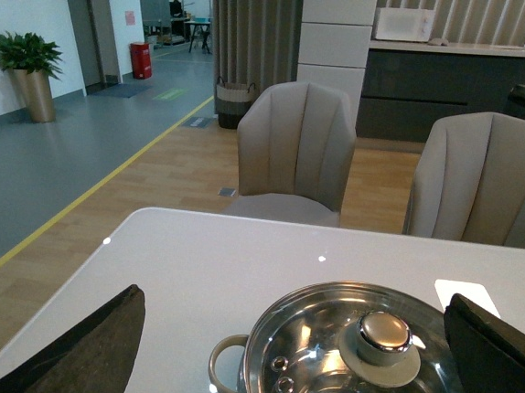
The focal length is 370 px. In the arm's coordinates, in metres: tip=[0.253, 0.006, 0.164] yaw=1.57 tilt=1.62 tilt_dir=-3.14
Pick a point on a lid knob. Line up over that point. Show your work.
Lid knob: pixel (385, 333)
Spot straight below the gripper: below the picture
Gap right in the picture ≈ 0.100 m
Gap up in the picture ≈ 0.146 m
Picture right, in the arm's axes = (cos(yaw), sin(yaw)) = (cos(1.57), sin(1.57)) = (0.001, 1.000)
Picture up, in the arm's axes = (-sin(yaw), cos(yaw)) = (-1.000, 0.001)
Move = gap right * picture right + gap up * picture up = 0.100 * (0.001, 1.000) + 0.146 * (-1.000, 0.001) = (-0.146, 0.100) m
New position = tip + move = (0.253, 0.006) + (-0.146, 0.100) = (0.107, 0.106) m
Length of the move = sqrt((-0.146)^2 + 0.100^2) = 0.177 m
Lined up to begin with (within 0.02 m)? 0.177 >= 0.02, so no
